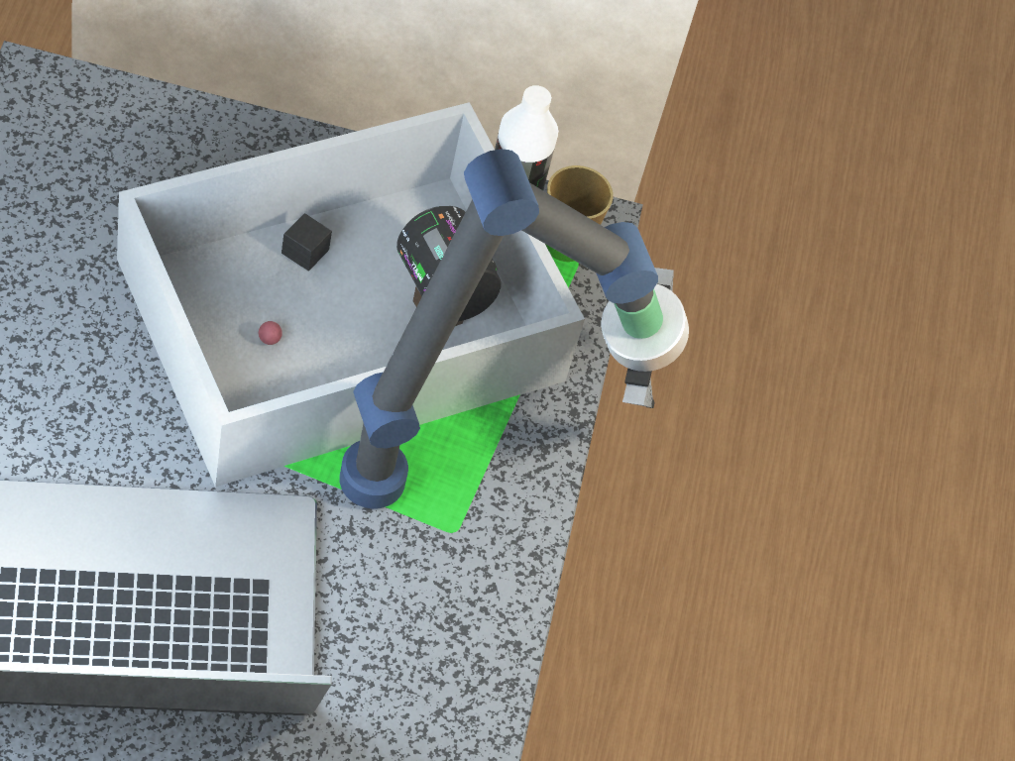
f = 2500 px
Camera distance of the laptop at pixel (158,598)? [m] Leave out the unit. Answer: 2.46
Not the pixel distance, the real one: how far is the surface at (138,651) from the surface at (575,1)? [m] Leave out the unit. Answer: 1.03
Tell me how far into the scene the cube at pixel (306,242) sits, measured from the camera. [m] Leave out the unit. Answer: 2.69
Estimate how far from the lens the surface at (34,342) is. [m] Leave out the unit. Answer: 2.61
